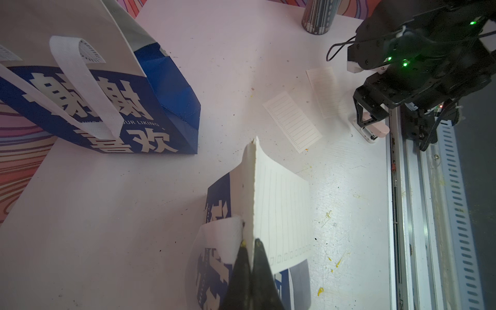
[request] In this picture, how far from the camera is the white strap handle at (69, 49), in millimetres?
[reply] 153 mm
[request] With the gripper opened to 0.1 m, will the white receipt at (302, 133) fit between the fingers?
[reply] yes
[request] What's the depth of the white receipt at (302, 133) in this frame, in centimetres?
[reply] 39.0 cm
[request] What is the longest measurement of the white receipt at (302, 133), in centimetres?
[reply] 13.6 cm
